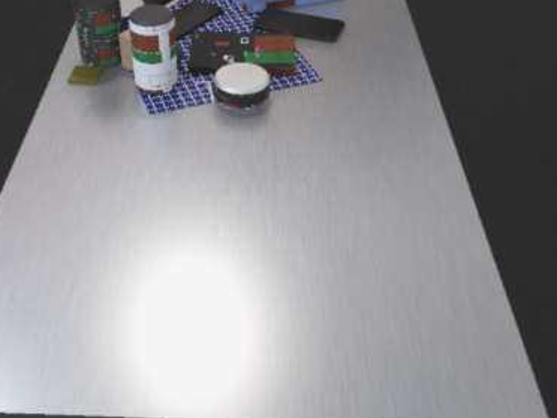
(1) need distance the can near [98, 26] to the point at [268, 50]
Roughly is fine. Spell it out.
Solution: twenty-eight centimetres
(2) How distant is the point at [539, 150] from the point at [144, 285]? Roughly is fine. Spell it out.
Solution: one hundred sixty centimetres
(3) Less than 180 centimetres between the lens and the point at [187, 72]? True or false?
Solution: true
